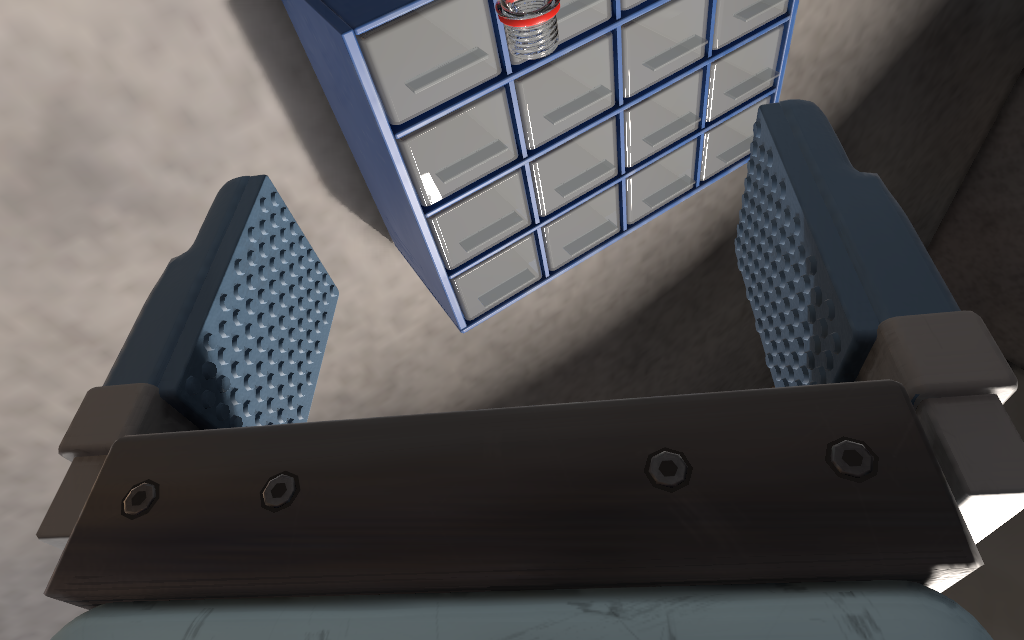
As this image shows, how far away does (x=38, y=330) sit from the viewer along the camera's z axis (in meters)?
0.523

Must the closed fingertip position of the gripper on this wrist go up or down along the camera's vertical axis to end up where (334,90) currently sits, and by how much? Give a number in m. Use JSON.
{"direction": "up", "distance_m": 0.157}

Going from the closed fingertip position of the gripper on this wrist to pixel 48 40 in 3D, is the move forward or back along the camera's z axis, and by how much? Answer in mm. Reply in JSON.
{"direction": "forward", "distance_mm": 276}

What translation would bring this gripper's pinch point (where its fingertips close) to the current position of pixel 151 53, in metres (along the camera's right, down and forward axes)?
(-0.266, -0.173, 0.312)

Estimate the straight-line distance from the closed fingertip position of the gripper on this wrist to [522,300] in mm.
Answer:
737

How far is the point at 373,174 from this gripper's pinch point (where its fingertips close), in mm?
429

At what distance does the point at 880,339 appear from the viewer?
0.246ft

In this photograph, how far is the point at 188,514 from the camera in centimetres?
6.9

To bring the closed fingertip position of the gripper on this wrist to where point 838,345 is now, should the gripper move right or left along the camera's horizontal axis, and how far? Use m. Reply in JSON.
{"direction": "right", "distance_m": 0.043}

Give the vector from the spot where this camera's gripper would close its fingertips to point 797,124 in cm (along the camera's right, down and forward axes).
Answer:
(4.8, -1.0, -2.8)

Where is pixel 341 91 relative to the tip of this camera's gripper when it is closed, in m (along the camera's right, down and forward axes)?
(-0.127, -0.147, 0.316)

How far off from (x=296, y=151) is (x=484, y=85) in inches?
8.53

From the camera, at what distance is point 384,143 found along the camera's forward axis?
1.336ft

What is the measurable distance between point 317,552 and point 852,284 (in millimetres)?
74

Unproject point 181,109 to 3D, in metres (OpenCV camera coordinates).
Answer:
(-0.262, -0.167, 0.475)

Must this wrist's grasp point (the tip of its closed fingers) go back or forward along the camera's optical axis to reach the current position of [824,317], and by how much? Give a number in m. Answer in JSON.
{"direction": "back", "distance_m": 0.044}

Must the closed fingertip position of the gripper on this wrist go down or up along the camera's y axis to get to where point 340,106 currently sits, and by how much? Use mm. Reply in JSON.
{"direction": "up", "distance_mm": 150}

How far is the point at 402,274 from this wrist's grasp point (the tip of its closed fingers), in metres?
0.596

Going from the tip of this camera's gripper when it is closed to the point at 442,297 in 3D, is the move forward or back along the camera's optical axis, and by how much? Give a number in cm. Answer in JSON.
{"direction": "forward", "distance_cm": 43.1}

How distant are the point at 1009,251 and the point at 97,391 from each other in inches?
77.75
